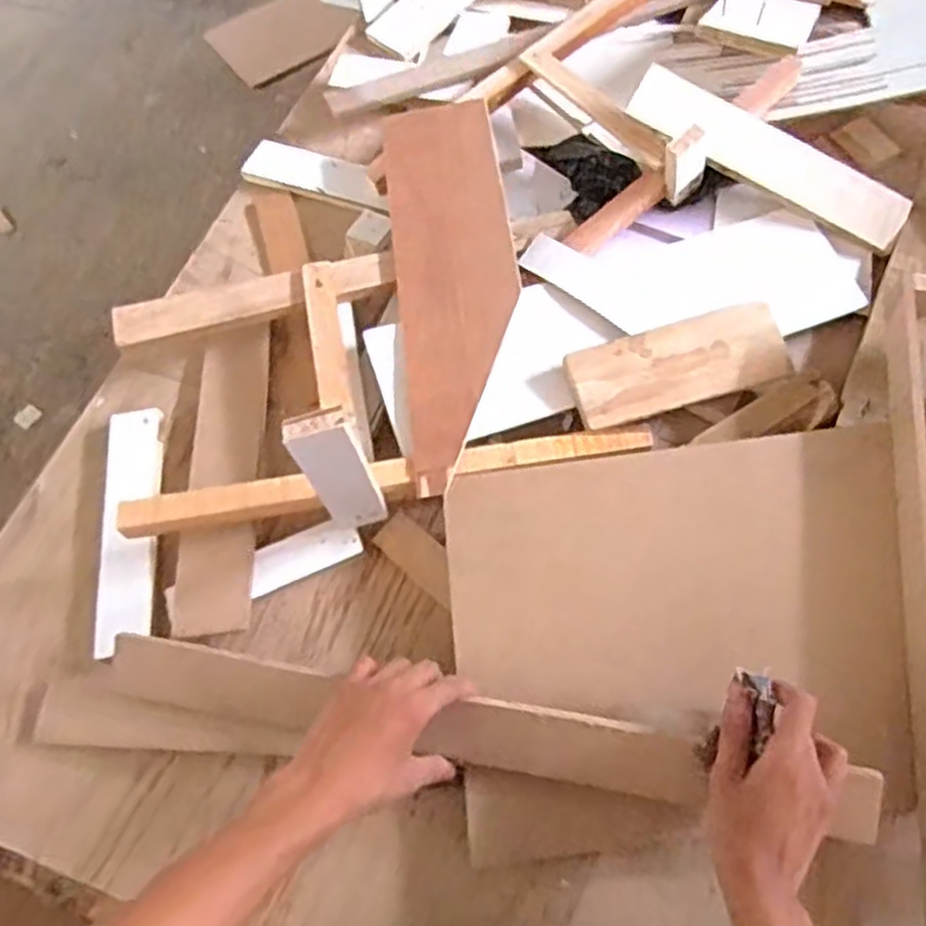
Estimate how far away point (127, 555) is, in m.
0.739
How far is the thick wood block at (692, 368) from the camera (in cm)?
78.8
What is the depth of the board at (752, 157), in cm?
87.3
